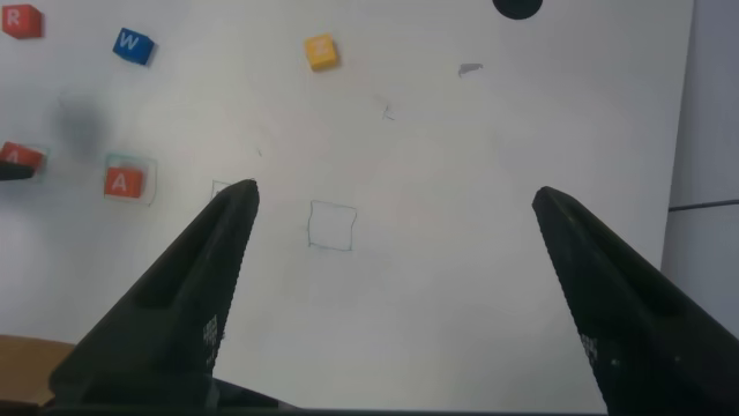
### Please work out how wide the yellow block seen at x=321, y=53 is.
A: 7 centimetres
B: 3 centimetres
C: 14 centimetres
B

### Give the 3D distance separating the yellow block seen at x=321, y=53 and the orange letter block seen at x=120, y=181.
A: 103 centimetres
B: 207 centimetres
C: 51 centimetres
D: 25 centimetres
D

